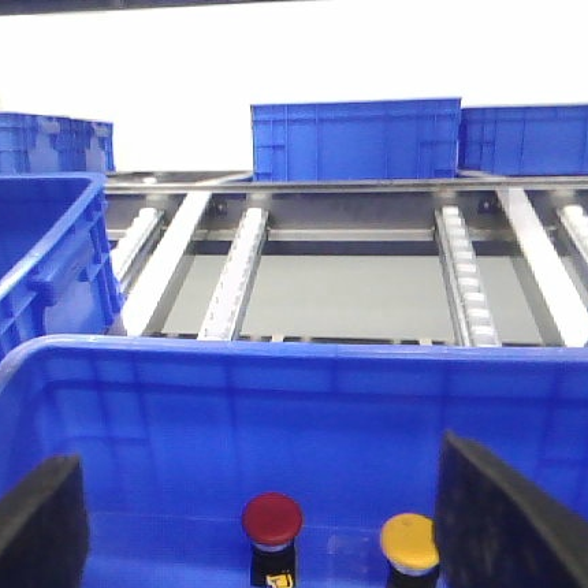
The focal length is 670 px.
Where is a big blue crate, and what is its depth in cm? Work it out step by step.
Location: (394, 137)
Edge pixels: (253, 143), (456, 137)
Span in the image = √((456 - 253)² + (143 - 137)²) = 203 px
Physical span ≈ 42.4 cm
Depth = focal length × physical span / span in the image = 670 × 42.4 / 203 = 139.9 cm
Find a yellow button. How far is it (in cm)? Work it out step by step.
Location: (406, 533)
Edge pixels: (403, 515), (413, 569)
Span in the image = √((413 - 403)² + (569 - 515)²) = 55 px
Physical span ≈ 3.1 cm
Depth = focal length × physical span / span in the image = 670 × 3.1 / 55 = 37.8 cm
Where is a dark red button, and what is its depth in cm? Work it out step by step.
Location: (272, 516)
Edge pixels: (242, 518), (302, 518)
Span in the image = 302 - 242 = 60 px
Physical span ≈ 3.8 cm
Depth = focal length × physical span / span in the image = 670 × 3.8 / 60 = 42.4 cm
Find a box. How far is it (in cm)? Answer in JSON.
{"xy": [546, 140], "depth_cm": 171.2}
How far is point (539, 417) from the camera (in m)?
0.429
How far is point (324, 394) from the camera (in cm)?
44.3
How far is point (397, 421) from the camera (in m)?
0.446
